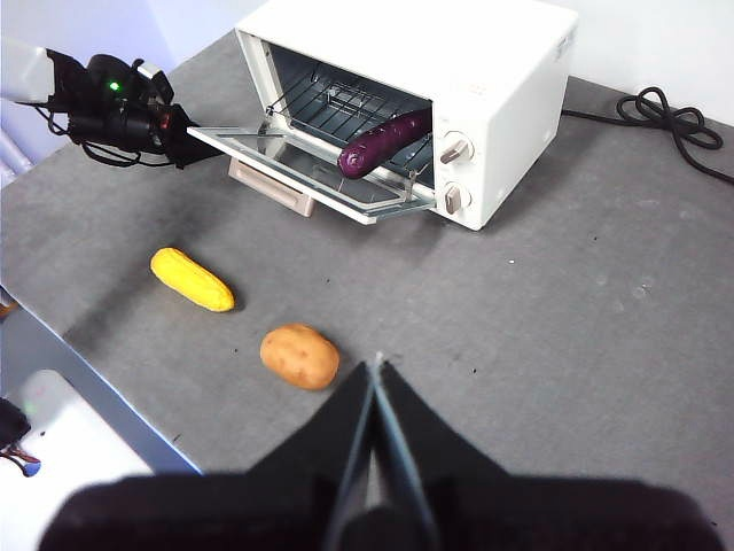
narrower than 1.9 cm, the yellow vegetable located at (172, 266)? (yes/no)
no
How long is the tan potato?
approx. 8.8 cm
Can you estimate how wide the tan potato actually is?
approx. 6.0 cm
How far is the eggplant from where the picture was taken?
approx. 58.0 cm
How far from the camera would you say the yellow vegetable located at (172, 266) is?
approx. 64.9 cm
Estimate the distance between the camera and the tan potato.
approx. 54.4 cm
